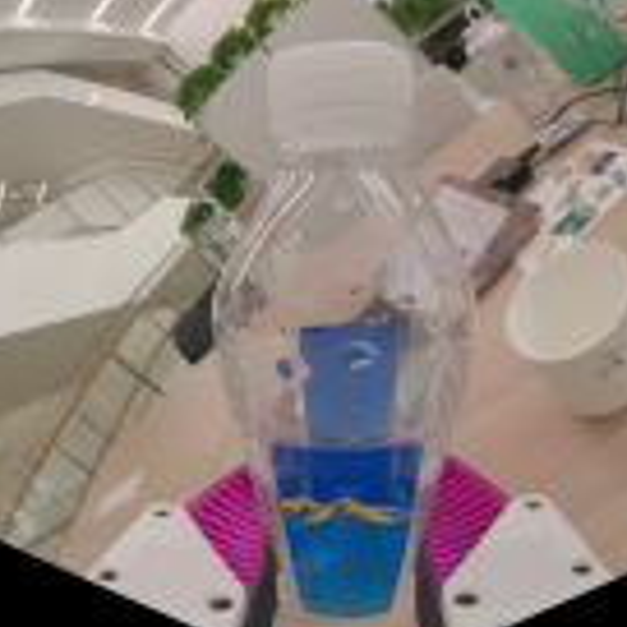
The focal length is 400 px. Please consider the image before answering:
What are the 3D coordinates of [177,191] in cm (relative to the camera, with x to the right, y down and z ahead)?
(-219.9, -189.7, 595.4)

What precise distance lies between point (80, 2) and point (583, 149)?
719.2 centimetres

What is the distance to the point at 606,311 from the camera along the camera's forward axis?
206 mm

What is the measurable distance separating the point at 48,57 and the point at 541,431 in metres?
7.189

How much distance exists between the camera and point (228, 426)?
0.748 meters

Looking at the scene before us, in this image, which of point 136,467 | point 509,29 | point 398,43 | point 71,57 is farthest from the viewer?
point 71,57

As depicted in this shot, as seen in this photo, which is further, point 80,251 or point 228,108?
point 80,251

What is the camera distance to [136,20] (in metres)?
5.266

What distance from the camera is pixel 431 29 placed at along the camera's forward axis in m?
2.247

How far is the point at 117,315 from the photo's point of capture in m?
3.748

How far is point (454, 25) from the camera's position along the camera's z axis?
2266mm

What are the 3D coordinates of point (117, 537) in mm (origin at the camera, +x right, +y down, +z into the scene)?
(-517, 578, 820)

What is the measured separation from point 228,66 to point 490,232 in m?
2.929

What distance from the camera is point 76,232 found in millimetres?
3903

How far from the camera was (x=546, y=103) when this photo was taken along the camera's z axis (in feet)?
1.618

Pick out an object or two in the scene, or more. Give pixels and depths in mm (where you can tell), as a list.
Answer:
- clear plastic bottle (334, 283)
- white cup (587, 329): 221 mm

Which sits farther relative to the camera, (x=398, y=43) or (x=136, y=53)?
(x=136, y=53)

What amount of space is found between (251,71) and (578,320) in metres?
2.941
